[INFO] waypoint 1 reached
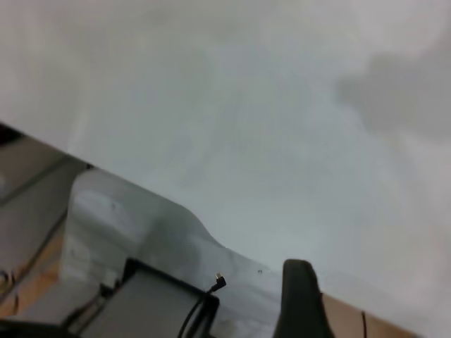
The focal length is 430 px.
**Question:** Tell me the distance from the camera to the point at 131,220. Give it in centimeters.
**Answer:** 75.0 centimeters.

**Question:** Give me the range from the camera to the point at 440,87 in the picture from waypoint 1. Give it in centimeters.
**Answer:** 33.0 centimeters.

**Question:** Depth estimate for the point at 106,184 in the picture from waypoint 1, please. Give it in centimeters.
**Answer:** 74.0 centimeters.

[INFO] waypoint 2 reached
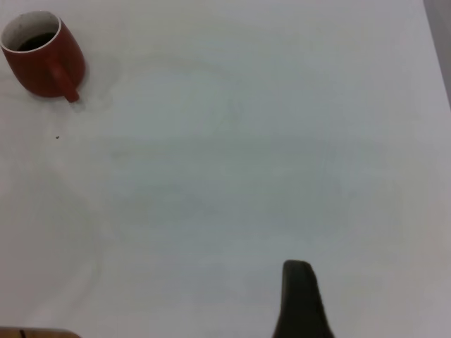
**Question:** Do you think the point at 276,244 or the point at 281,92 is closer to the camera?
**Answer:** The point at 276,244.

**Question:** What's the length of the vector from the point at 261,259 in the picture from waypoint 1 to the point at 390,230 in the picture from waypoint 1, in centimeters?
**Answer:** 12.7 centimeters.

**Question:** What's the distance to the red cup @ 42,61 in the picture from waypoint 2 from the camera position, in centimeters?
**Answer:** 54.2 centimeters.

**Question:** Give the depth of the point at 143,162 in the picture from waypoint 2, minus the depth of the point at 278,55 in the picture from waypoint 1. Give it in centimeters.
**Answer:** 19.1 centimeters.

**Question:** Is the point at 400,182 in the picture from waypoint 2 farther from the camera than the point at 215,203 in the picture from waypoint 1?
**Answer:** Yes.

